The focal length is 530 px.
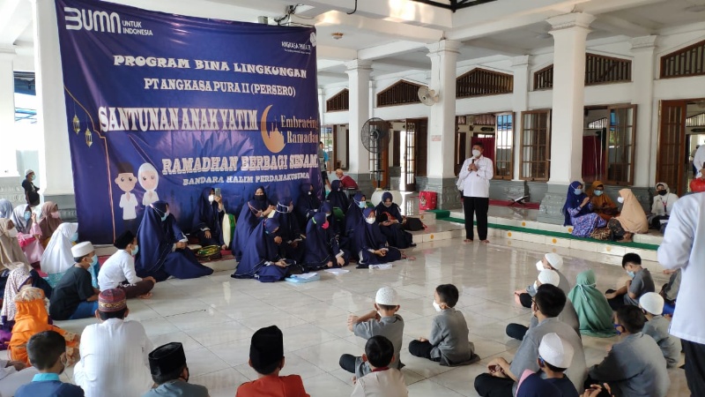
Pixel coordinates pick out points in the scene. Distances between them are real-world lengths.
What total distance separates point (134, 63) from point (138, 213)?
167cm

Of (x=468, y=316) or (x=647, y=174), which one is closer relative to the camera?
(x=468, y=316)

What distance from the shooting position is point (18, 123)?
45.9ft

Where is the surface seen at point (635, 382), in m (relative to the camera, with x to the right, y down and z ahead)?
(1.48, 0.96, 2.74)

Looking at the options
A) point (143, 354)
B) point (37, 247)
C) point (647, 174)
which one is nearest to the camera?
point (143, 354)

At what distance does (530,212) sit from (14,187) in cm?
1009

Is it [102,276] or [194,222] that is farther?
[194,222]

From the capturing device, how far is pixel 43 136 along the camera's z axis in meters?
5.68

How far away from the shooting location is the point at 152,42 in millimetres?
5953

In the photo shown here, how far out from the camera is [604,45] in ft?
31.9

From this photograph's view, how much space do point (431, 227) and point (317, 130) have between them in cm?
264

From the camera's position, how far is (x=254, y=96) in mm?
6746

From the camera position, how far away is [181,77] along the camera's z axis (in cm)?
620

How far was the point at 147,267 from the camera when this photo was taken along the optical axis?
5602mm

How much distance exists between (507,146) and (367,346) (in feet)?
32.5

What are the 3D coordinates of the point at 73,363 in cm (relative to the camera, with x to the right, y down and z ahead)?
(-187, 110, 352)

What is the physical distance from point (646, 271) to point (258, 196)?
14.2ft

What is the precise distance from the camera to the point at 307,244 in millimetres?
6223

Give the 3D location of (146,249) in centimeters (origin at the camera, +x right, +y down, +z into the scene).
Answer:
(-220, 54, 563)

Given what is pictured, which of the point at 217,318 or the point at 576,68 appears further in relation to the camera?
the point at 576,68

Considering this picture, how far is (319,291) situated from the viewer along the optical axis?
5.28 m

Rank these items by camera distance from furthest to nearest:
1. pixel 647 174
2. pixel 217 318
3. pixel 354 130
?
1. pixel 354 130
2. pixel 647 174
3. pixel 217 318

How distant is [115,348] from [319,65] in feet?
33.7
